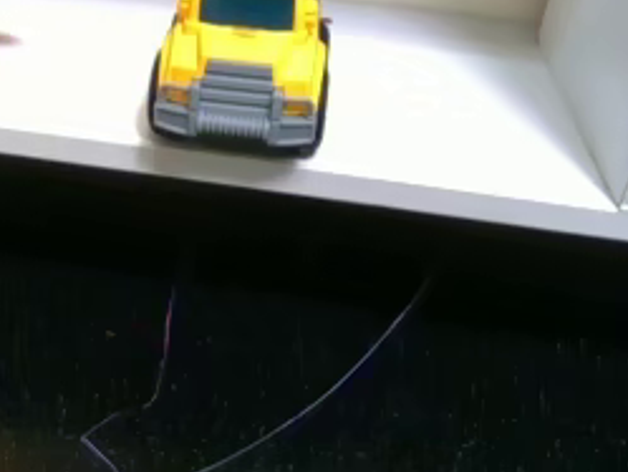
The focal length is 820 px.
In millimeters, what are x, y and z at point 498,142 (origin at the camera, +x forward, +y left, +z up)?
(337, -71, 37)

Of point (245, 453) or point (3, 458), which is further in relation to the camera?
point (245, 453)

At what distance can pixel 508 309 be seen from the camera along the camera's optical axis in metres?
0.40

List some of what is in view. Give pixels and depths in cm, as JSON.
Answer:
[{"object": "white shelf", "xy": [467, 145], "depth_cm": 33.3}, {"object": "yellow toy truck", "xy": [250, 26], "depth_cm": 27.9}]

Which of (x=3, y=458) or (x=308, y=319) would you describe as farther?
(x=308, y=319)

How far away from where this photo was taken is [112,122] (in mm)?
310

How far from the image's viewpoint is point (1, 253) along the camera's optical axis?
0.38 metres

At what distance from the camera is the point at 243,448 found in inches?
12.03

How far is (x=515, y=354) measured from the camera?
1.236 feet

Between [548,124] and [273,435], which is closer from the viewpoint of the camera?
[273,435]

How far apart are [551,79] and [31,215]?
0.862 feet

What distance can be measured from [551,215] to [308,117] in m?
0.10

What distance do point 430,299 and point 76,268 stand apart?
6.68 inches

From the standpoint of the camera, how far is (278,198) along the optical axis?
1.490ft

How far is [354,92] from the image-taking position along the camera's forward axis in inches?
14.20

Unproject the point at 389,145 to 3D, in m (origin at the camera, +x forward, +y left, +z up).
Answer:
(0.325, -0.028, 0.035)

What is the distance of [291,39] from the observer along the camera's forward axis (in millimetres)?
279

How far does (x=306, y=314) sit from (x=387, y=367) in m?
0.05
